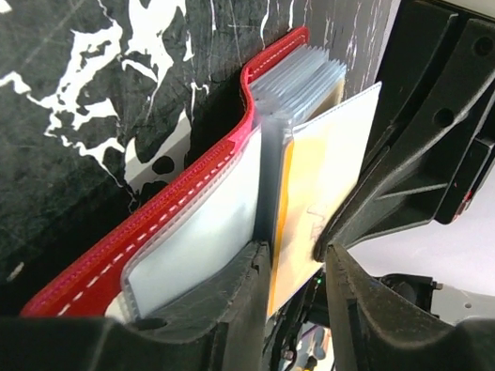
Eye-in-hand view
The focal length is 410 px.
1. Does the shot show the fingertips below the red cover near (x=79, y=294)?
no
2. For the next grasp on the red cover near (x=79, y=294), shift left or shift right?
left
